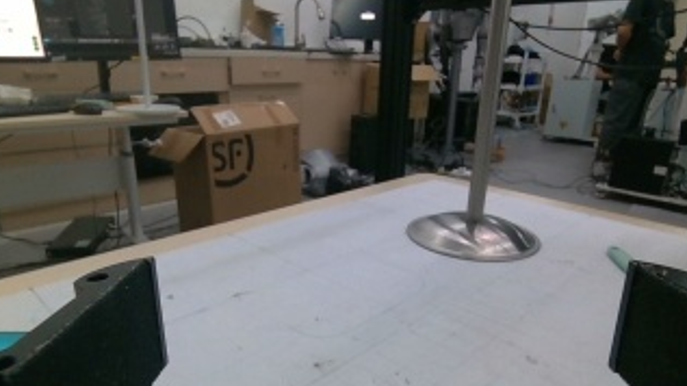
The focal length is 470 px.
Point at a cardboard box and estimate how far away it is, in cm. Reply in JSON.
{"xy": [232, 157], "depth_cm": 182.0}
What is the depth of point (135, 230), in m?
1.917
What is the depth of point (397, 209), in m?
0.655
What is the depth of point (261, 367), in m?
0.310
